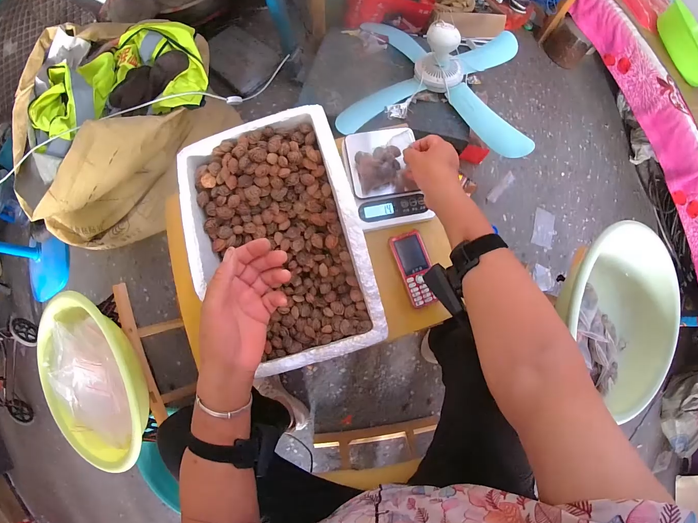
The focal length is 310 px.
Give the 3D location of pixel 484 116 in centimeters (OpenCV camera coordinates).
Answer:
(35.2, -38.5, 70.7)

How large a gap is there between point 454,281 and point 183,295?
0.441 meters

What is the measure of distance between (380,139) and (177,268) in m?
0.414

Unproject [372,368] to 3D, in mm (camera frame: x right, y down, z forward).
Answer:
(59, 285, 796)

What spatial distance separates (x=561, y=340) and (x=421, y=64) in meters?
0.801

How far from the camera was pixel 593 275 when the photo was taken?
0.528 m

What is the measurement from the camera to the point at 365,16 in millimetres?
809

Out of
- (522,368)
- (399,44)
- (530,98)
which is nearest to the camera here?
(522,368)

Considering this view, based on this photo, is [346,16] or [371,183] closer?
[371,183]

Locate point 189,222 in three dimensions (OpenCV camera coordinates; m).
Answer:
(-0.205, -0.047, 0.362)

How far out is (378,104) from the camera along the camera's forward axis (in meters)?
0.761

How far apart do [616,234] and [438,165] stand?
0.450 meters

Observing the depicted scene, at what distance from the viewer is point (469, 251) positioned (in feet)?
1.075

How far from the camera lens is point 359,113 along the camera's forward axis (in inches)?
30.11

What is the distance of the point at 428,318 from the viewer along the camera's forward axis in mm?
519

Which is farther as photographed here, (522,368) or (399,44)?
(399,44)

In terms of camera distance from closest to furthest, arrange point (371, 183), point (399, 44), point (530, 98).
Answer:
point (371, 183) < point (399, 44) < point (530, 98)

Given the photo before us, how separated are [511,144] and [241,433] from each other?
32.21 inches

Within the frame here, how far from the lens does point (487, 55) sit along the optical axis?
751 millimetres

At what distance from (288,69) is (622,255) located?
1087 mm

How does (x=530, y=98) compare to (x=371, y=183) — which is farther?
(x=530, y=98)

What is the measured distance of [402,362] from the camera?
0.791 m

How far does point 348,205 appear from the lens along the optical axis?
376 mm
